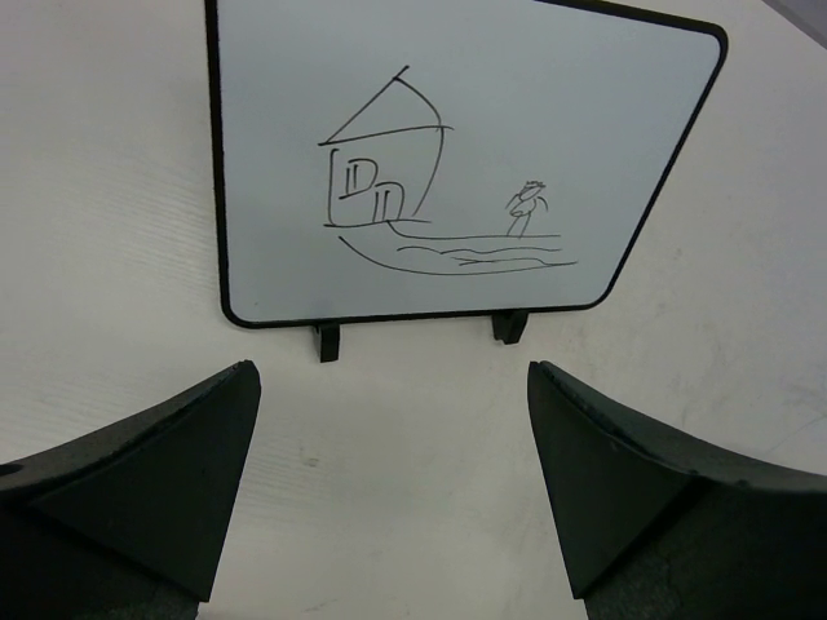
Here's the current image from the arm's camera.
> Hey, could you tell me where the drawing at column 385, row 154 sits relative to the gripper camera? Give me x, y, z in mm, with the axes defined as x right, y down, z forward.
(-14, -90, 284)
